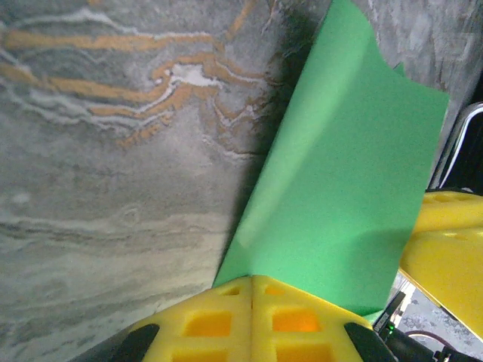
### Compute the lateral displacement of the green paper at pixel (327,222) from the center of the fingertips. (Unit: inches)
Approximately 1.1 in to the right.

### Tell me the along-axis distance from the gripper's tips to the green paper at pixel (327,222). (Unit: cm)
1.8 cm along the approach axis.

